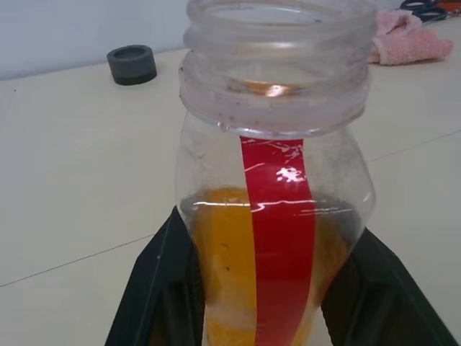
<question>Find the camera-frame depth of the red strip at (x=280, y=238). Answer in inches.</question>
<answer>2.3in</answer>
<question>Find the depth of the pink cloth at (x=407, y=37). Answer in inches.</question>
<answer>15.7in</answer>
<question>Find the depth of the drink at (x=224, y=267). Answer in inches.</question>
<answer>2.5in</answer>
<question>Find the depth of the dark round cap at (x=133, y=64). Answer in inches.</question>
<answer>14.9in</answer>
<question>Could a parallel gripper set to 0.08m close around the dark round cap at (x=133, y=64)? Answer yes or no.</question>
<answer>Yes</answer>
